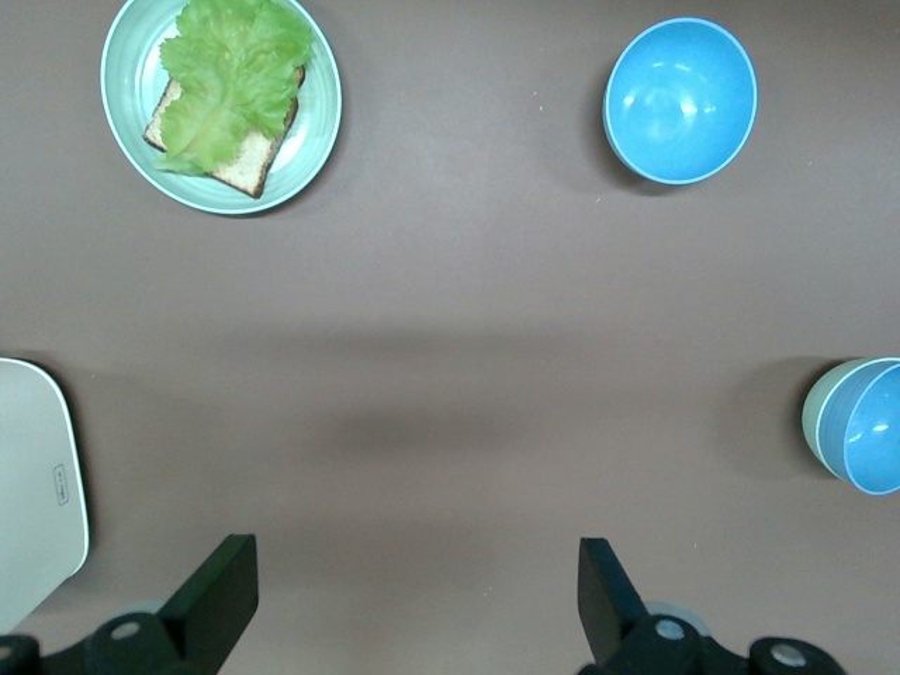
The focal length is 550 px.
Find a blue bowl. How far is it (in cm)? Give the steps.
Pixel: (679, 101)
Edge pixels: (610, 77), (751, 124)
Apparent span = sqrt((751 - 610)**2 + (124 - 77)**2) = 149 px
Actual span ~ 12.9 cm
Distance = focal length * actual span / apparent span = 550 * 12.9 / 149 = 47.6 cm
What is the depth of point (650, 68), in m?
0.486
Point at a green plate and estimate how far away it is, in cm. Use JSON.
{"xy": [132, 73], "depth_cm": 46.5}
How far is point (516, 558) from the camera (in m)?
0.596
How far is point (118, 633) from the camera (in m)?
0.102
